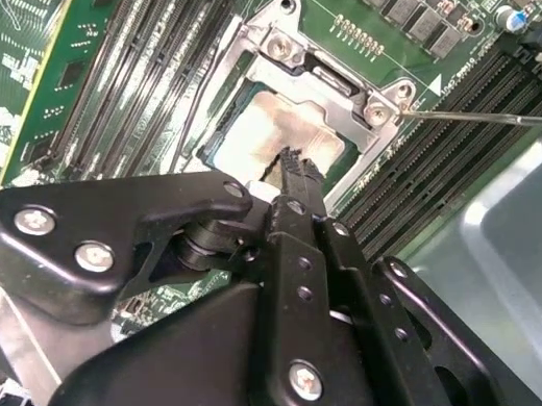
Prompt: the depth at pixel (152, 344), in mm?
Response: about 63 mm

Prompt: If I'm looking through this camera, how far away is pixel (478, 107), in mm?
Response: about 166 mm

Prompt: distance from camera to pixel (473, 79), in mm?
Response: about 161 mm

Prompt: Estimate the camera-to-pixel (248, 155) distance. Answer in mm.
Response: about 168 mm

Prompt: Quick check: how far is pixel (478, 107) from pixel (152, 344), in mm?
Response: about 157 mm

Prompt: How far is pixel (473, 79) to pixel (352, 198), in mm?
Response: about 67 mm

